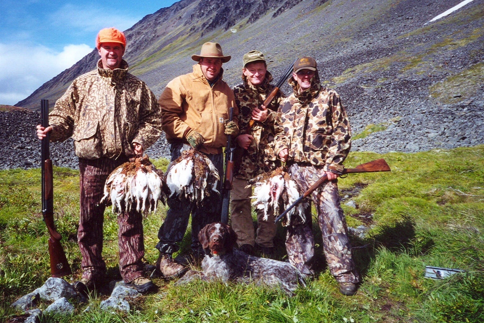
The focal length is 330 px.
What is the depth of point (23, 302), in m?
3.770
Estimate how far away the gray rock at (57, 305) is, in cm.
372.3
